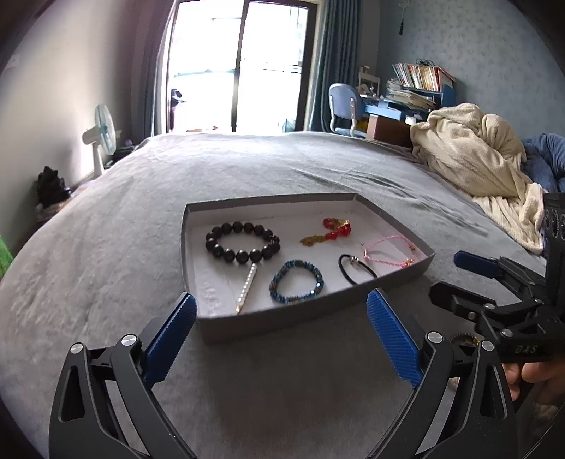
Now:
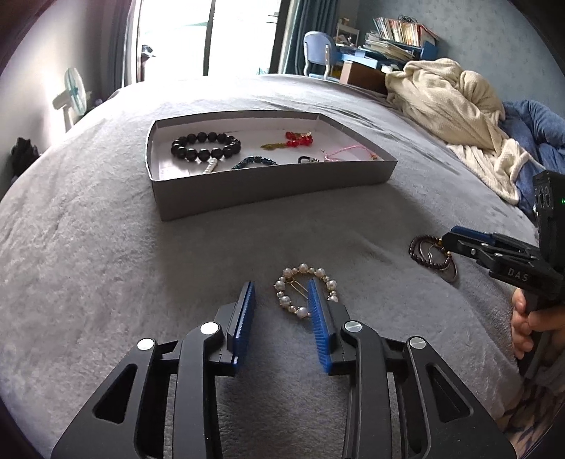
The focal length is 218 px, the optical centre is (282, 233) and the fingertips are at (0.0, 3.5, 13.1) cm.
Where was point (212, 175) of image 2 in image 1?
[258, 312]
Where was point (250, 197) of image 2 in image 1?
[295, 322]
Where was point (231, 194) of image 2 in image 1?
[277, 323]
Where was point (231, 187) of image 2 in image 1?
[275, 319]
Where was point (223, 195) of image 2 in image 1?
[269, 325]
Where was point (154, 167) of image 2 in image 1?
[190, 270]
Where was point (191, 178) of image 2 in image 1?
[239, 318]
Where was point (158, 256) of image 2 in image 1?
[206, 384]
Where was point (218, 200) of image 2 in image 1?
[263, 328]
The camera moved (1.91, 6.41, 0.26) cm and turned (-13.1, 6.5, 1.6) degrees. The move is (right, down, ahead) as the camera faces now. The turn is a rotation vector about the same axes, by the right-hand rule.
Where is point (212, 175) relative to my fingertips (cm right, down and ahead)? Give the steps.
Same point in image 1: (258, 312)
Lens distortion: too large to triangulate
Estimated depth ~ 14.8 cm
Right of the camera ~ -5.1 cm
Down from the camera ~ -4.2 cm
Offset = (right, down, depth) - fingertips = (-5.1, -4.2, 14.8) - (0.0, 3.5, 13.1) = (-5.1, -7.7, 1.7) cm
Between the fingers? no
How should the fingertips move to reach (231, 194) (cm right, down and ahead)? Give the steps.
Same point in image 1: (277, 323)
Lens distortion: too large to triangulate
Estimated depth ~ 17.0 cm
Right of the camera ~ -4.1 cm
Down from the camera ~ -3.2 cm
Offset = (right, down, depth) - fingertips = (-4.1, -3.2, 17.0) - (0.0, 3.5, 13.1) = (-4.1, -6.7, 3.9) cm
Between the fingers? no
